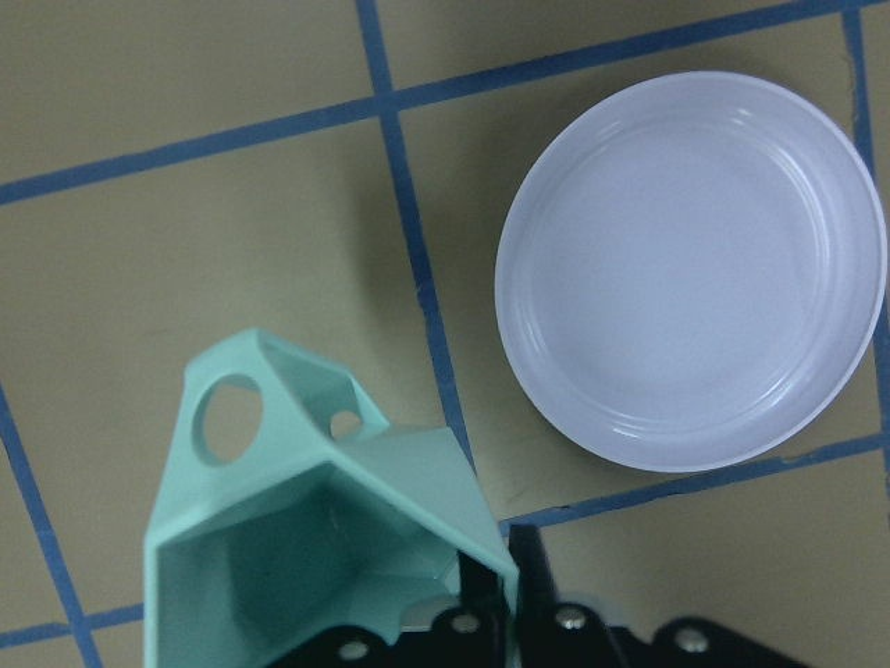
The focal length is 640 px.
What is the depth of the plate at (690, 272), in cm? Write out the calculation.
Real size ≈ 20.0 cm
Edge pixels: (691, 73), (691, 471)
Size in the image = 471 - 73 = 398 px
Depth = focal length * real size / size in the image = 640 * 20.0 / 398 = 32.2 cm
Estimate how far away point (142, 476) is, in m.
0.359
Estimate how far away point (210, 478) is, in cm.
14.5
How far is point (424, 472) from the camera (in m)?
0.158
